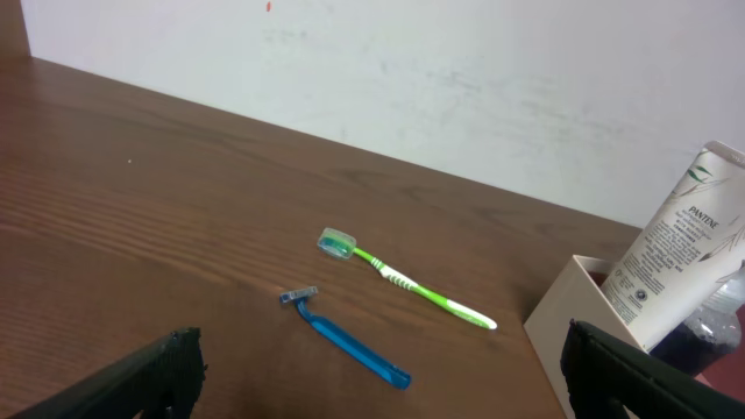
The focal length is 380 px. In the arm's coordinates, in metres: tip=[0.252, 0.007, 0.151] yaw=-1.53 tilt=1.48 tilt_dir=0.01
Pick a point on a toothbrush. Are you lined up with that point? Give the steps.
Toothbrush: pixel (338, 243)
Going straight down, the gripper lands: below the picture
Gap right in the picture ≈ 0.007 m
Gap up in the picture ≈ 0.239 m
Picture right, in the arm's axes = (cos(yaw), sin(yaw)) = (cos(-1.53), sin(-1.53)) = (0.041, -0.999)
Picture up, in the arm's axes = (-sin(yaw), cos(yaw)) = (0.999, 0.041)
Move = gap right · picture right + gap up · picture up = 0.007 · (0.041, -0.999) + 0.239 · (0.999, 0.041) = (0.239, 0.003) m
Target = tip + move = (0.252, 0.007) + (0.239, 0.003) = (0.491, 0.010) m
Length of the move = √(0.239² + 0.003²) = 0.239 m
Lined up (within 0.02 m)? 0.239 ≥ 0.02, so no
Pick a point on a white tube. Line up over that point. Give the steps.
White tube: pixel (687, 251)
Going straight down, the gripper lands: below the picture
Gap right in the picture ≈ 0.208 m
Gap up in the picture ≈ 0.125 m
Picture right, in the arm's axes = (cos(yaw), sin(yaw)) = (cos(-1.53), sin(-1.53)) = (0.041, -0.999)
Picture up, in the arm's axes = (-sin(yaw), cos(yaw)) = (0.999, 0.041)
Move = gap right · picture right + gap up · picture up = 0.208 · (0.041, -0.999) + 0.125 · (0.999, 0.041) = (0.133, -0.203) m
Target = tip + move = (0.252, 0.007) + (0.133, -0.203) = (0.385, -0.196) m
Length of the move = √(0.133² + (-0.203)²) = 0.243 m
Lined up already (within 0.02 m)? 0.243 ≥ 0.02, so no
